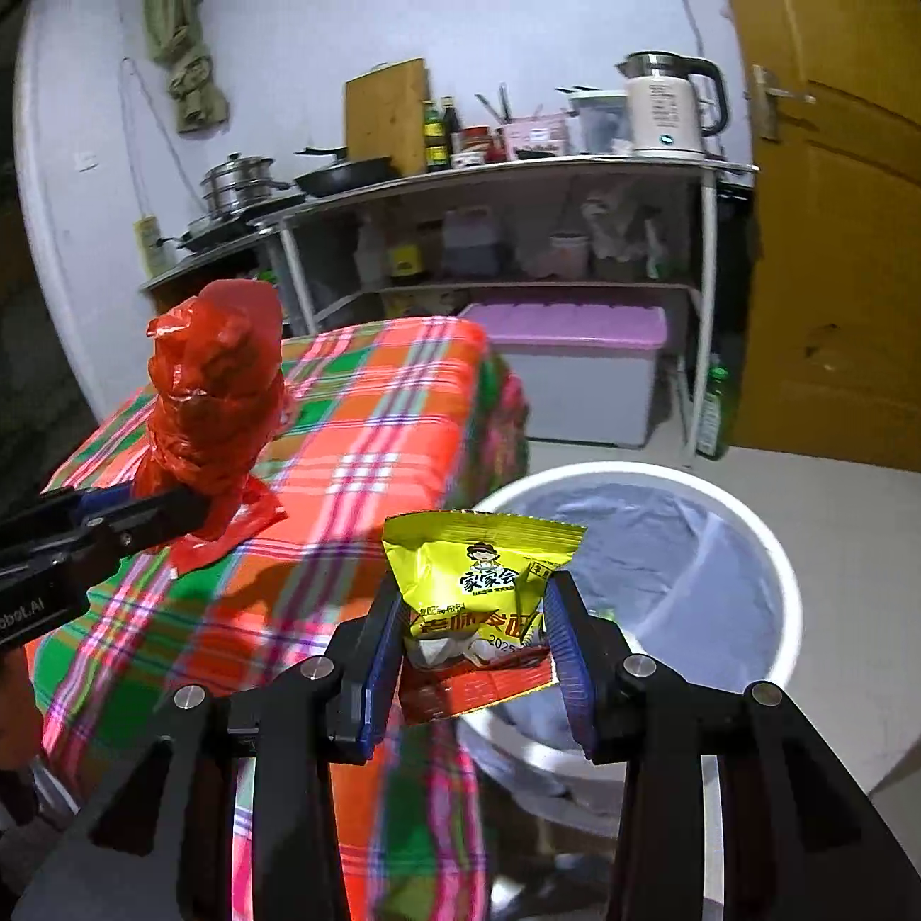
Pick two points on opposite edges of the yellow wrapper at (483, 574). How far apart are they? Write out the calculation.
Real size: about 4.3 cm
Opposite edges: (483, 513), (483, 667)
Apparent size = 667 - 513 = 154 px
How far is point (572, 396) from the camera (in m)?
1.039
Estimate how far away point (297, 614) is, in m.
0.212
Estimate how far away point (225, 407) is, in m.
0.118
